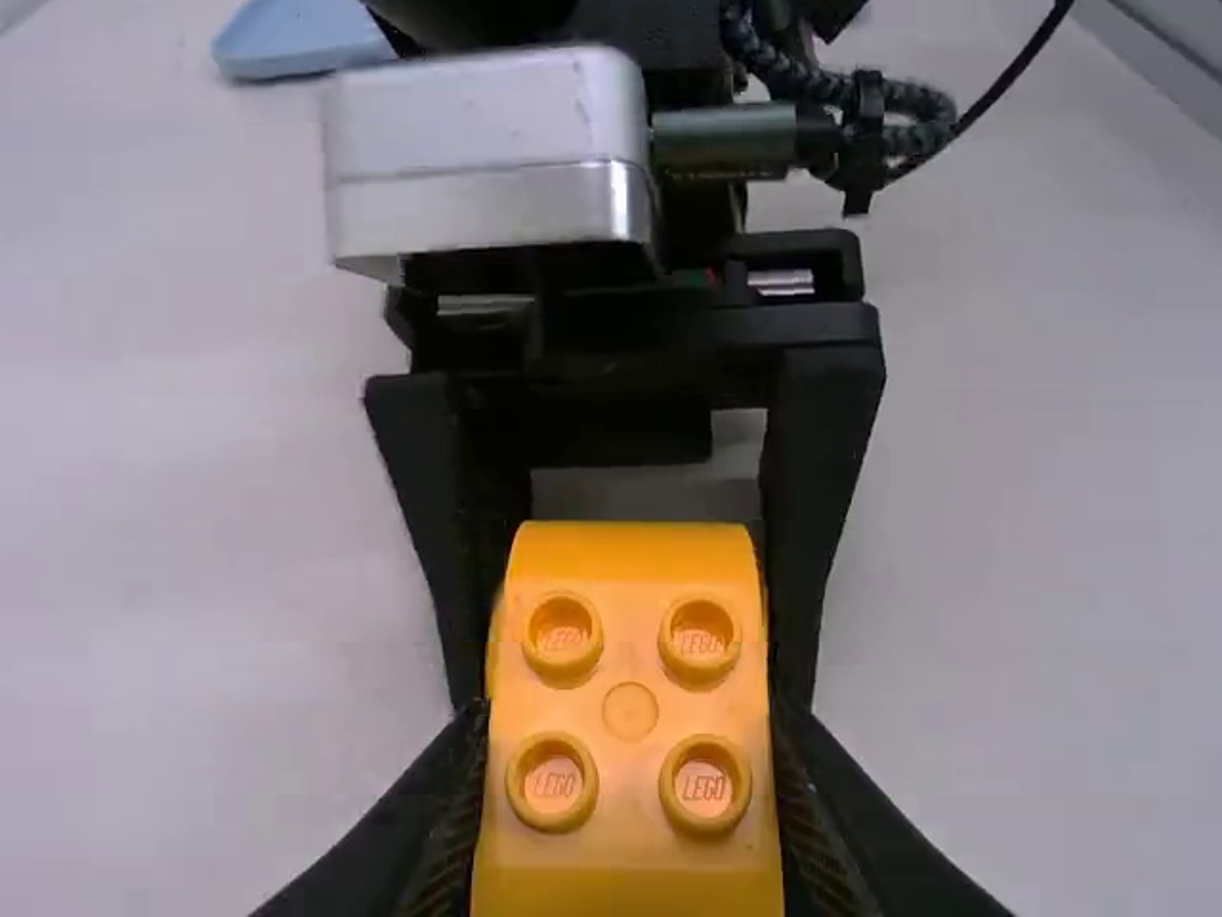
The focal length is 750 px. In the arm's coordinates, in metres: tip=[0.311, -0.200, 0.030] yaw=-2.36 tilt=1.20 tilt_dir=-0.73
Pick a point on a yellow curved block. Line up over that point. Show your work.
Yellow curved block: pixel (631, 707)
Spot straight below the gripper: (631, 736)
Gap right in the image: about 0.001 m
Gap up in the image: about -0.001 m
Image right, in the arm's axes = (cos(yaw), sin(yaw)) = (cos(-2.36), sin(-2.36)) = (-0.710, -0.704)
Image up, in the arm's axes = (-sin(yaw), cos(yaw)) = (0.704, -0.710)
Move = gap right * image right + gap up * image up = 0.001 * (-0.710, -0.704) + (-0.001) * (0.704, -0.710) = (-0.001, 0.000) m
Goal = tip + move = (0.311, -0.200) + (-0.001, 0.000) = (0.310, -0.200) m
Length of the move = sqrt((-0.001)^2 + 0.000^2) = 0.001 m
Lined up before moving (within 0.02 m)? 0.001 < 0.02, so yes
